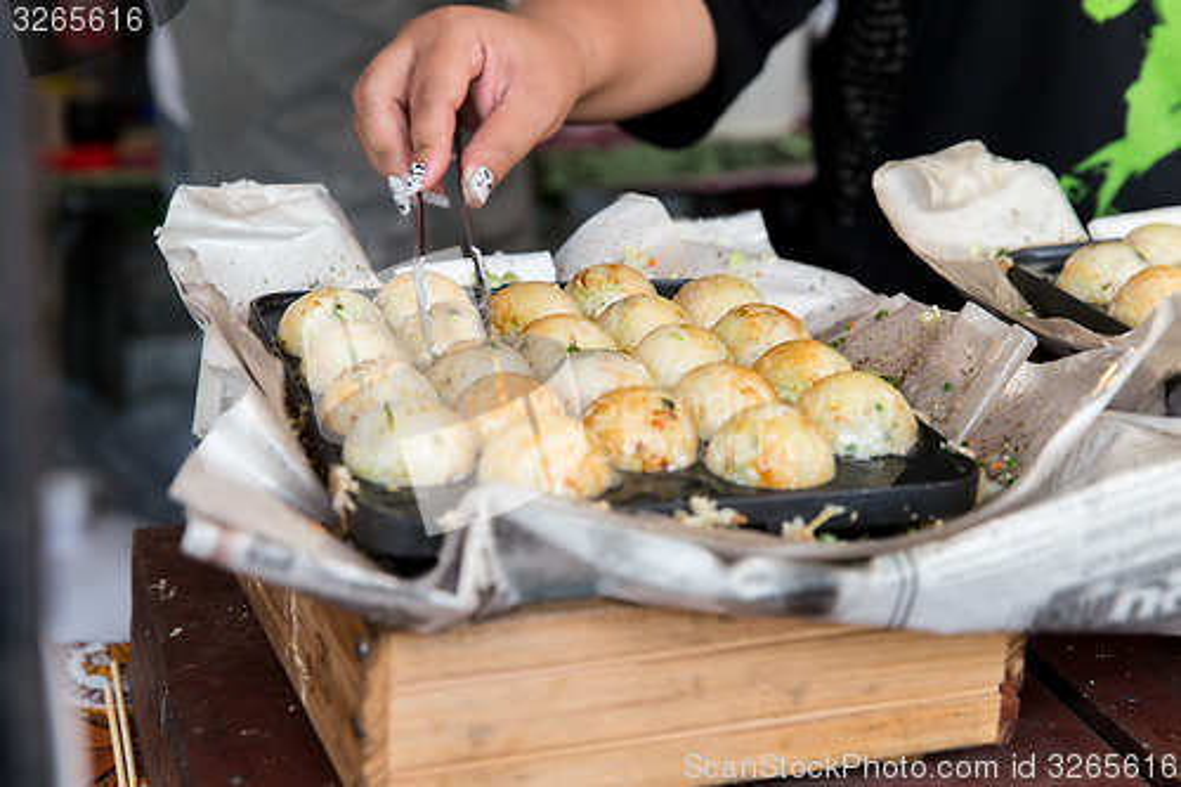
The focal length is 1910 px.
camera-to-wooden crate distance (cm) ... 60
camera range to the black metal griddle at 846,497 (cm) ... 61
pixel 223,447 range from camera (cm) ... 60
